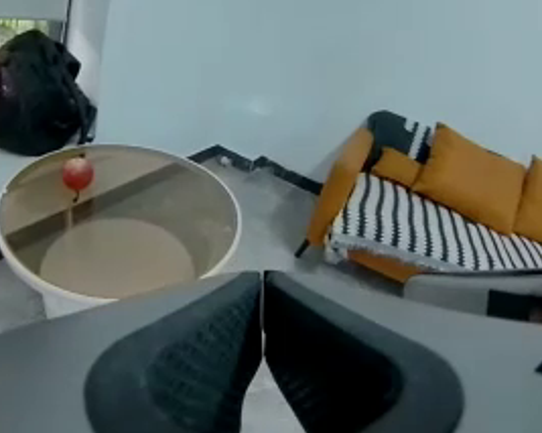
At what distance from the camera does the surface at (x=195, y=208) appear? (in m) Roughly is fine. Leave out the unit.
0.84
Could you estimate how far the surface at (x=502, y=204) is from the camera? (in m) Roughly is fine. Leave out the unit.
1.32
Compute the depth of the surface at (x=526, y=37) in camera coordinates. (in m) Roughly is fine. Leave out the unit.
1.12
